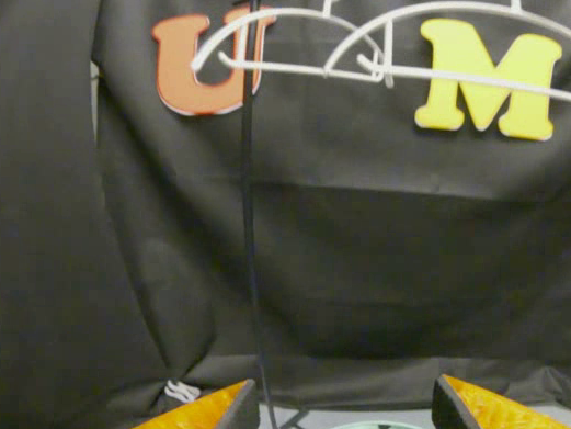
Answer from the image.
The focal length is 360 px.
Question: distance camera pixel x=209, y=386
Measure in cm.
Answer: ~96.5 centimeters

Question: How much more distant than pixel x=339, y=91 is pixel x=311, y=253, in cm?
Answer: ~15.6 centimeters

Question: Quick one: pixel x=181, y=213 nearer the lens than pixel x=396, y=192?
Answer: No

